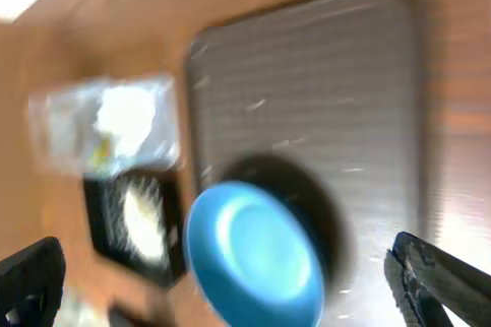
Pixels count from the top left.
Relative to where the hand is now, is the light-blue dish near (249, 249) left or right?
Right.
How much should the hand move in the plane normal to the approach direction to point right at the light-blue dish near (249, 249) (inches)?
Right by 1.5 in / down by 9.7 in.
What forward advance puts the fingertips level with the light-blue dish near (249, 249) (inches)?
10.9 in.
